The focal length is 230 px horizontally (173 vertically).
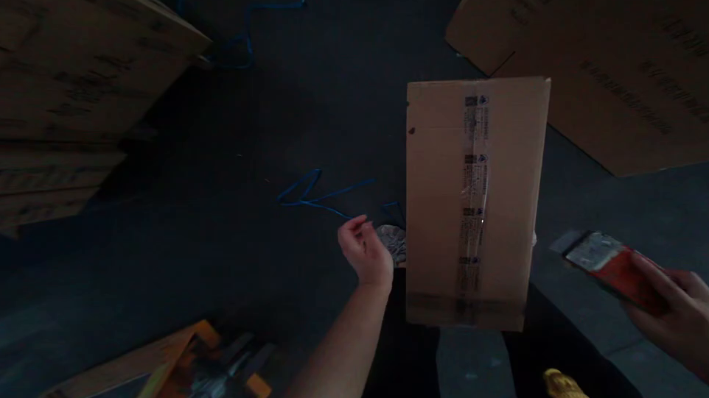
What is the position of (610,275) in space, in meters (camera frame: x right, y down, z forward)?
(0.316, 0.130, 0.232)

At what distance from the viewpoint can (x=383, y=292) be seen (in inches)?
14.76

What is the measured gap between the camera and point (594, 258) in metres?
0.242

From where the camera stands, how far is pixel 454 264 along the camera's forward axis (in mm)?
432

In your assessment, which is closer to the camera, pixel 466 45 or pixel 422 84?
pixel 422 84

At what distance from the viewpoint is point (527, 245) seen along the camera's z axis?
379 millimetres

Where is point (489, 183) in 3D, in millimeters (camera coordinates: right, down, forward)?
(237, -35, 363)

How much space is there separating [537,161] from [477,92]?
0.188m

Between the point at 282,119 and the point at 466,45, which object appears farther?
the point at 282,119

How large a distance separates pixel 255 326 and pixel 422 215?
4.441 feet

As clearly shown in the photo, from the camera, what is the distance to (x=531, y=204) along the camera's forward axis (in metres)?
0.353

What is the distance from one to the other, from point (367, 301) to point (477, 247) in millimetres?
227

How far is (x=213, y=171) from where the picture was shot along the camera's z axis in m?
1.347

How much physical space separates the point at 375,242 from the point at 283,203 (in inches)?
32.78

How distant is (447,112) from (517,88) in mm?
125

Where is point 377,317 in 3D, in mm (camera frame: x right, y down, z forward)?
(38, 235, 368)

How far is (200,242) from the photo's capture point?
1.453 metres

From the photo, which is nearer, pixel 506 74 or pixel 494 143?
pixel 494 143

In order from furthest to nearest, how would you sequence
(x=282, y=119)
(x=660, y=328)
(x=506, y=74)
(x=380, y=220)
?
(x=282, y=119) > (x=380, y=220) > (x=506, y=74) > (x=660, y=328)

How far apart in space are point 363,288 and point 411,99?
424 millimetres

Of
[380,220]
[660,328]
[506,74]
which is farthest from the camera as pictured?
[380,220]

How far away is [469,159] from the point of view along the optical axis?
36.4 cm

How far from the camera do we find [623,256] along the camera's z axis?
226 mm
